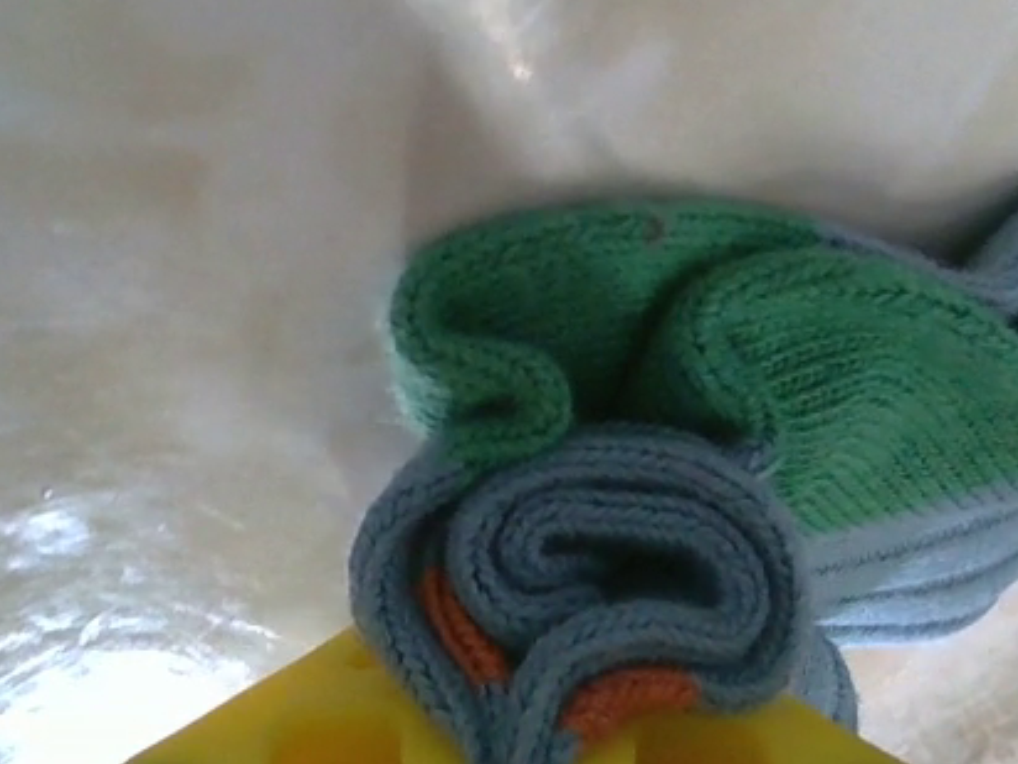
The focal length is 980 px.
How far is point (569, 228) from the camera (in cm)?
7.3
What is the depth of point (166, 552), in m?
0.087
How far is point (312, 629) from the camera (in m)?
0.107
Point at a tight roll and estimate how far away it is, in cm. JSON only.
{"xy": [586, 557], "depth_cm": 7.8}
